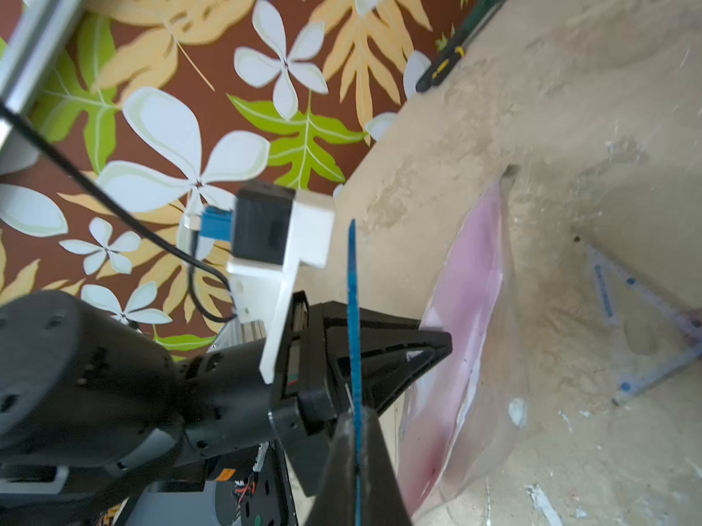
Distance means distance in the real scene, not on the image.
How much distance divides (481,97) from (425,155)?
3.78 inches

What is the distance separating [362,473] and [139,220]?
21.99 inches

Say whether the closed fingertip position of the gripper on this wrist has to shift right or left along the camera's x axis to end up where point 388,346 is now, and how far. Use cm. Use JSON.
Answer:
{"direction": "right", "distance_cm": 2.0}

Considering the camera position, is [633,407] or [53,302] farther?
[633,407]

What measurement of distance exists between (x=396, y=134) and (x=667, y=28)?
12.34 inches

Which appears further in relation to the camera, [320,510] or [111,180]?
[111,180]

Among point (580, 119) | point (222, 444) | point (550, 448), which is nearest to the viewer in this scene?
point (222, 444)

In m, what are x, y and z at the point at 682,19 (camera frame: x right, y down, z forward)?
(0.292, -0.200, 0.257)

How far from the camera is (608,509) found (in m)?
0.173

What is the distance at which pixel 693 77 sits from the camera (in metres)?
0.233

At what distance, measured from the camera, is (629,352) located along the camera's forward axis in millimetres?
194

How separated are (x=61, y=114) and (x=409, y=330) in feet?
1.703

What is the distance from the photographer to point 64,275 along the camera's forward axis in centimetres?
48.2

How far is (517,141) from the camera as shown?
0.322m

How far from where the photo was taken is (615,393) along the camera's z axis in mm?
191

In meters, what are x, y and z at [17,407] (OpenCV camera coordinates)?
(-0.113, 0.046, 0.101)

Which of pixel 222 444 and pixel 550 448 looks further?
pixel 550 448

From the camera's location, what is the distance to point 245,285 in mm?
149

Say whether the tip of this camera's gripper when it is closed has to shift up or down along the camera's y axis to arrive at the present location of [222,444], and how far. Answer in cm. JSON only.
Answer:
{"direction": "down", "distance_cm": 4.4}

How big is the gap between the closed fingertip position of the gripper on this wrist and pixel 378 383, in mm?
96

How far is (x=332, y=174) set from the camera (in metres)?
0.588

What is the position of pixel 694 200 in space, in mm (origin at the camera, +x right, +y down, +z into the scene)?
(238, -40, 202)

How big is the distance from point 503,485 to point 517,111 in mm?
348

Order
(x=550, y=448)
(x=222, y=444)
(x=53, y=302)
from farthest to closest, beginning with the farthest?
(x=550, y=448)
(x=222, y=444)
(x=53, y=302)

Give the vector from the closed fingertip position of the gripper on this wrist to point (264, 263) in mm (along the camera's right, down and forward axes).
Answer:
(-42, -50, 44)

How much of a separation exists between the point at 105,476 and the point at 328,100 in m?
0.529

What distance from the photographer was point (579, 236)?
242 millimetres
